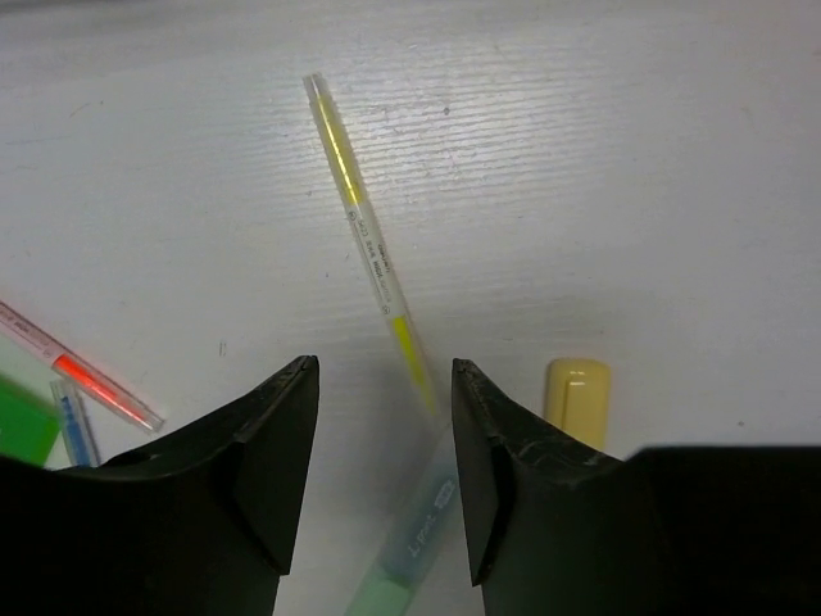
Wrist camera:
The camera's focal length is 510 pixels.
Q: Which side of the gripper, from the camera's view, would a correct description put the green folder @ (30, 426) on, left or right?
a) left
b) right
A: a) left
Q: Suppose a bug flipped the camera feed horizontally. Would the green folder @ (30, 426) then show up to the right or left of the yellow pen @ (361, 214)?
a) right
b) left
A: a) right
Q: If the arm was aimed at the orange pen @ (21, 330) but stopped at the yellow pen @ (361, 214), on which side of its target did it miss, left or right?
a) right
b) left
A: a) right
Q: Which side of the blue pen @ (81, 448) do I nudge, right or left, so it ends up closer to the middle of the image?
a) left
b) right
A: a) left
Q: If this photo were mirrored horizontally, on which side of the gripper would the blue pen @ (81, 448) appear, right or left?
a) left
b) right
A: b) right
